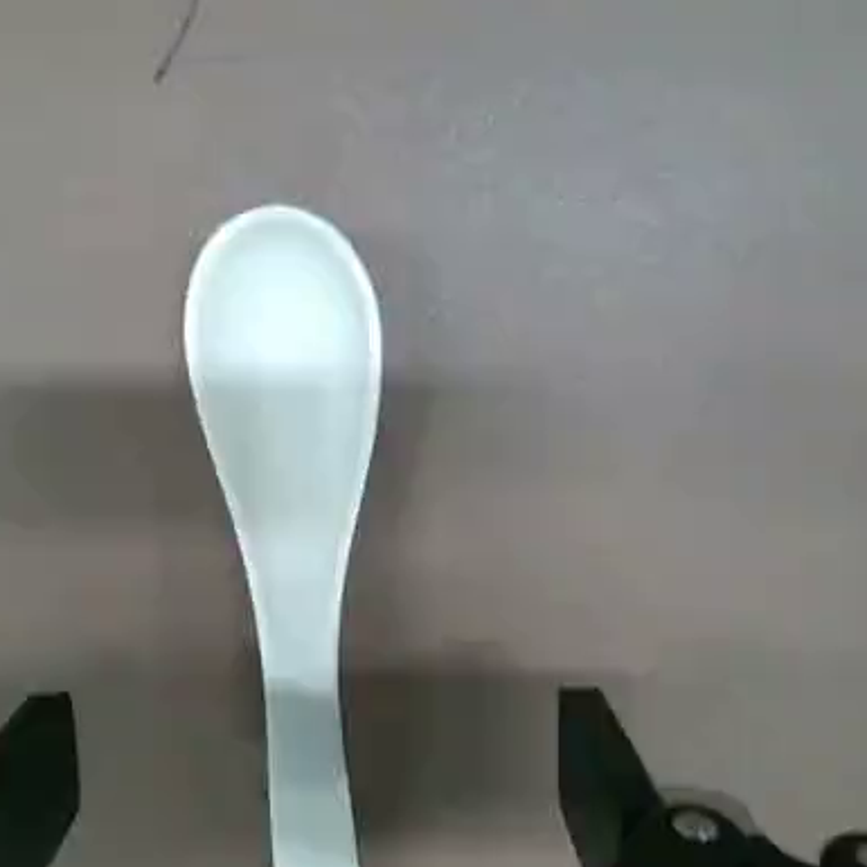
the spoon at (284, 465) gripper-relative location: left by 1 cm, up by 4 cm, forward by 1 cm
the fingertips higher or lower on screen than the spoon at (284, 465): lower
